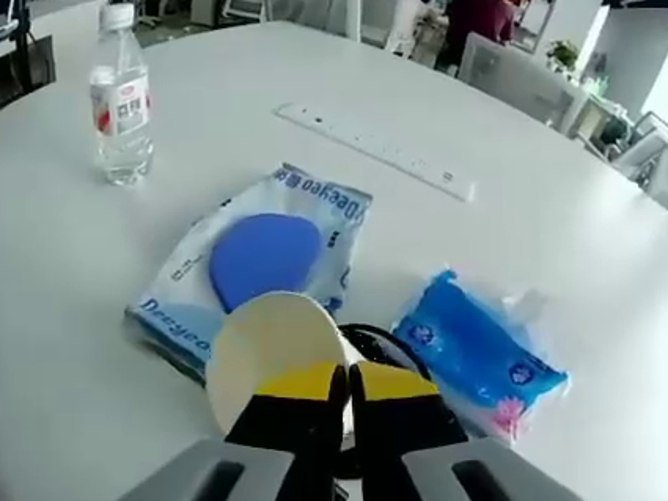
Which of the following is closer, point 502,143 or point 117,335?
point 117,335

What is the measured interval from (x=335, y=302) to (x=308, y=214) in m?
0.103

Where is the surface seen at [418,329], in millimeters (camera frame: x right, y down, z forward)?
(64, 61, 244)

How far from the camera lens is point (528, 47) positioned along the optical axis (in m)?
3.548

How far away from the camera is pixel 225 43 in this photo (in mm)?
705

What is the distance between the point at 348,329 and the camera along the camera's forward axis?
0.248m

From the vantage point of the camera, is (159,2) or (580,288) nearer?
(580,288)

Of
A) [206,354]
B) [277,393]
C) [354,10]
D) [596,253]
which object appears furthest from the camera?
[354,10]

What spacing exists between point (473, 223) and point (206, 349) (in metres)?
0.349

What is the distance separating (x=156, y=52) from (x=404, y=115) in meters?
0.595

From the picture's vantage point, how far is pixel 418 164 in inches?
18.72

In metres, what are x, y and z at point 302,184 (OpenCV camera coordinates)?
(-0.033, -0.070, 0.347)

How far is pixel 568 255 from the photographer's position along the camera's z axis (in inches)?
16.32

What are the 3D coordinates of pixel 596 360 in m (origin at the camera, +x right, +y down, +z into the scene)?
(0.315, 0.145, 0.295)

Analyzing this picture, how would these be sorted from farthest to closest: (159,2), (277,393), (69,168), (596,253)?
(159,2)
(596,253)
(69,168)
(277,393)

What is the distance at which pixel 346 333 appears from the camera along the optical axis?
0.247 metres

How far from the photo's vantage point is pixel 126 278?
0.825ft

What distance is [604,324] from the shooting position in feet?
1.101

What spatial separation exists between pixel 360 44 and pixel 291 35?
0.234m

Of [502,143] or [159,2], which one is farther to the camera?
[159,2]

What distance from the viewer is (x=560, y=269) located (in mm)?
388

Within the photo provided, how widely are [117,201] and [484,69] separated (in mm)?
1142

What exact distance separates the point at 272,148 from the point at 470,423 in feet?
1.265
